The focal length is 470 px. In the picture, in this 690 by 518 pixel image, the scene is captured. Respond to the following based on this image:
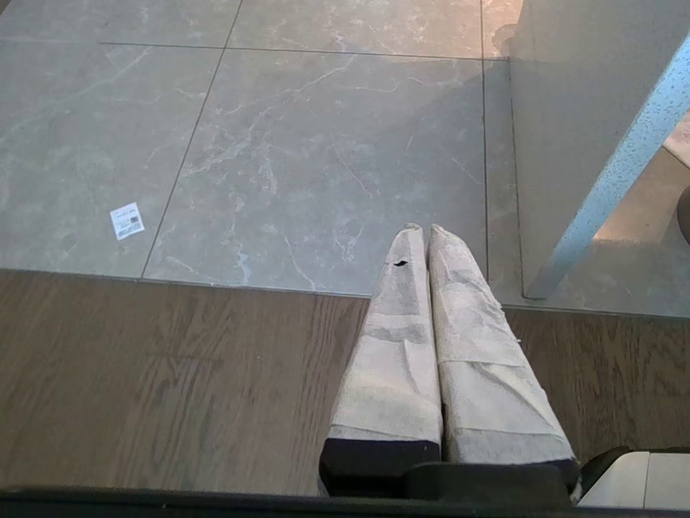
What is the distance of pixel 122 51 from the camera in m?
1.17

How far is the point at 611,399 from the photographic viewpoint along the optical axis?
0.69 m

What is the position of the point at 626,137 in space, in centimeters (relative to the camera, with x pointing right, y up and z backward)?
(27.5, 11.9, -43.7)

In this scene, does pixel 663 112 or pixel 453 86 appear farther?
pixel 453 86

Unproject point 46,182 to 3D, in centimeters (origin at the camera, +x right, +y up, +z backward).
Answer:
(-59.8, 15.3, -98.2)

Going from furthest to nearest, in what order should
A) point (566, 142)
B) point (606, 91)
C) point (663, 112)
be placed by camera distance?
point (566, 142) → point (606, 91) → point (663, 112)

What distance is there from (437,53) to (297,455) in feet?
3.01

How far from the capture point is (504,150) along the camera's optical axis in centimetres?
94.0

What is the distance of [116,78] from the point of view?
44.05 inches

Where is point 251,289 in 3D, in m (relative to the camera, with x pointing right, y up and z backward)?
(-0.162, -0.054, -0.832)

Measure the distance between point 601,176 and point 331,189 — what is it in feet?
1.75

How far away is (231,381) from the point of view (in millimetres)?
759

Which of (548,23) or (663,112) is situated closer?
(663,112)

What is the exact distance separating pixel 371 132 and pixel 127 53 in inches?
25.28

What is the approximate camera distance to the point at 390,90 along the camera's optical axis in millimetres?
1046

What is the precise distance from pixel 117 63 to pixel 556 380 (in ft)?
3.85

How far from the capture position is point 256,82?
1.09 metres

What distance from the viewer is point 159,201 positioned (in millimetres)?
939

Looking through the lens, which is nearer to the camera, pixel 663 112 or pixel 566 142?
pixel 663 112

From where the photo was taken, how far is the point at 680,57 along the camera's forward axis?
35.6 centimetres

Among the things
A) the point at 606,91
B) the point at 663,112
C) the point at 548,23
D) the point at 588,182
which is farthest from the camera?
the point at 548,23

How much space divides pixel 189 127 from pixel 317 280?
470mm

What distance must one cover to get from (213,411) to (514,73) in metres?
0.91
